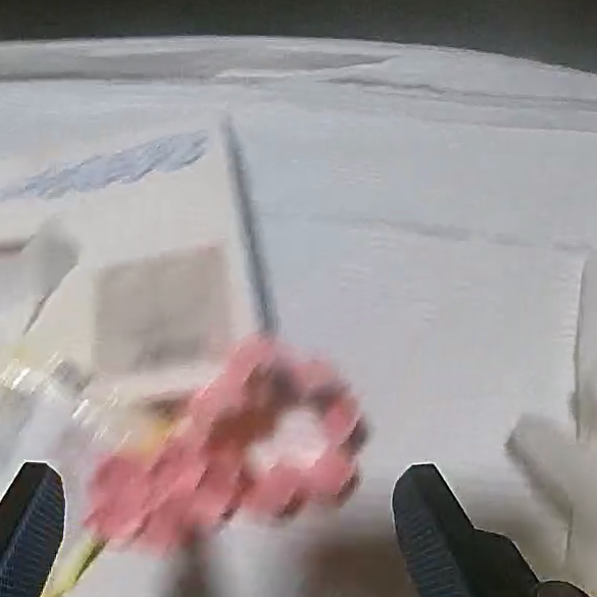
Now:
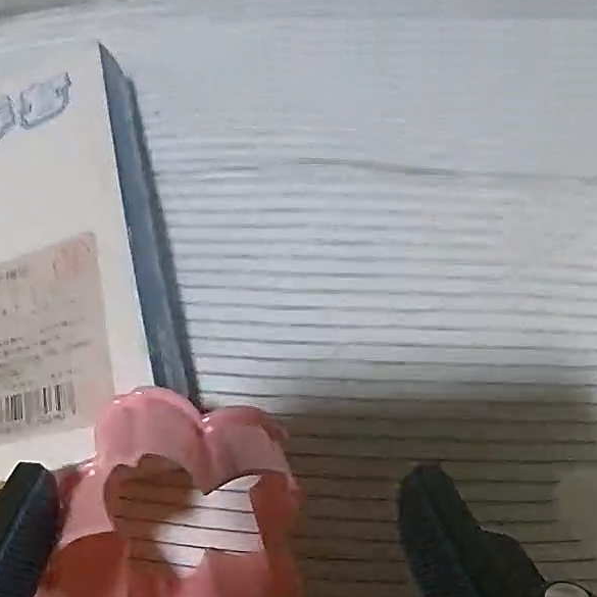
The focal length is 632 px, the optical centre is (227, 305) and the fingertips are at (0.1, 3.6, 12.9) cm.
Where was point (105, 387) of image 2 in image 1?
[229, 342]
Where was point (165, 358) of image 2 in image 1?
[267, 329]
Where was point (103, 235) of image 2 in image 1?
[226, 247]
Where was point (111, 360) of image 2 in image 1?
[232, 327]
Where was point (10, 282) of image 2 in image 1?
[155, 271]
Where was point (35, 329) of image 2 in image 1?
[175, 303]
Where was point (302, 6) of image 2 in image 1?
[368, 105]
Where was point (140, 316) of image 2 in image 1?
[251, 301]
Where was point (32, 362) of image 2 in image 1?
[173, 324]
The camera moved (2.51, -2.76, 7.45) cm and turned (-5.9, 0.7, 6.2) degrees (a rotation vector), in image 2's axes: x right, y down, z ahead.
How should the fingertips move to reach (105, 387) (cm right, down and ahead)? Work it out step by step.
Match in image 1: (229, 342)
Lens distortion: small
Corrected for the turn = (229, 342) rotated by (5.9, -0.7, -6.2) degrees = (222, 277)
Parallax in x = 222 - 105 = 117 px
Pixels from centre = 222 - 227 = -5 px
Depth = (focal length * move right - pixels from centre * move ahead) / parallax = (632 * 2.51 - (-5) * 7.45) / 117 = (1586.32 - (-37.25)) / 117 = 1623.57 / 117 = 13.9 cm
Right of the camera = (x - centre x) * depth / focal length = (105 - 227) * 13.9 / 632 = -2.7 cm
Down from the camera = (y - centre y) * depth / focal length = (387 - 305) * 13.9 / 632 = 1.8 cm
Offset = (right, down, depth) - fingertips = (-2.7, 1.8, 13.9) - (0.1, 3.6, 12.9) = (-2.8, -1.8, 1.0) cm
Between the fingers? maybe
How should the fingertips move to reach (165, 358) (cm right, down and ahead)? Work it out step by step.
Match in image 1: (267, 329)
Lens distortion: small
Corrected for the turn = (267, 329) rotated by (5.9, -0.7, -6.2) degrees = (258, 260)
Parallax in y = 260 - 358 = -98 px
Pixels from centre = 260 - 305 = -45 px
Depth = (focal length * move down - pixels from centre * move ahead) / parallax = (632 * (-2.76) - (-45) * 7.45) / (-98) = (-1744.32 - (-335.25)) / (-98) = -1409.07 / (-98) = 14.4 cm
Right of the camera = (x - centre x) * depth / focal length = (165 - 227) * 14.4 / 632 = -1.4 cm
Down from the camera = (y - centre y) * depth / focal length = (358 - 305) * 14.4 / 632 = 1.2 cm
Offset = (right, down, depth) - fingertips = (-1.4, 1.2, 14.4) - (0.1, 3.6, 12.9) = (-1.5, -2.4, 1.5) cm
Between the fingers? no
